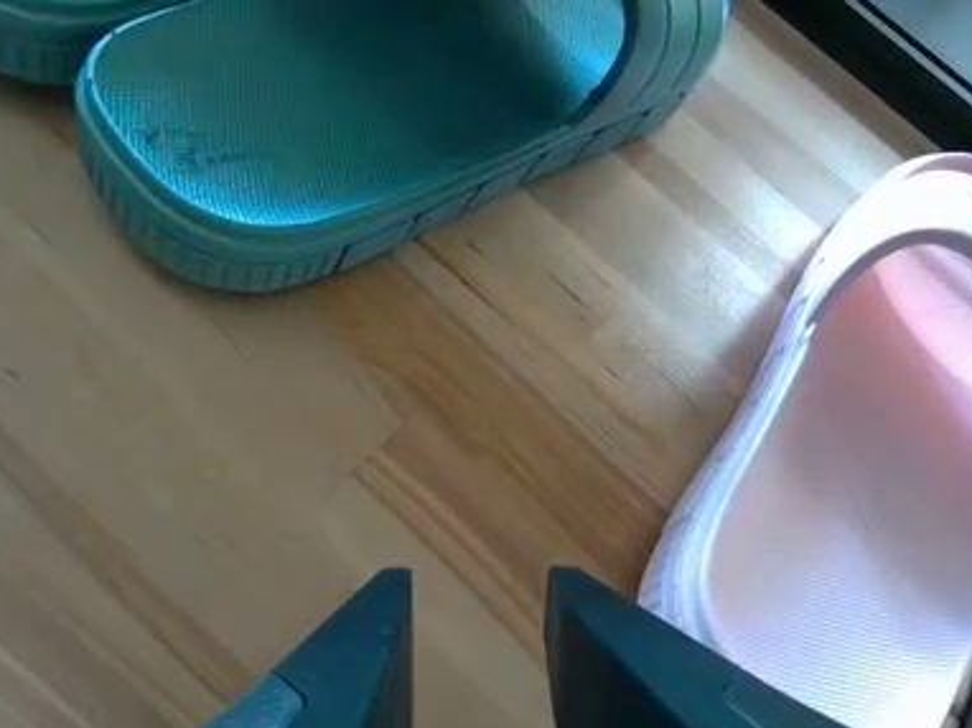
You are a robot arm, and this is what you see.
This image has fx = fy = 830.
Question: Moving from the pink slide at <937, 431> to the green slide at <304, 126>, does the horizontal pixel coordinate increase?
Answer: no

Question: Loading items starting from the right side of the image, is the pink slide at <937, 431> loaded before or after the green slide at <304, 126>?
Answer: before

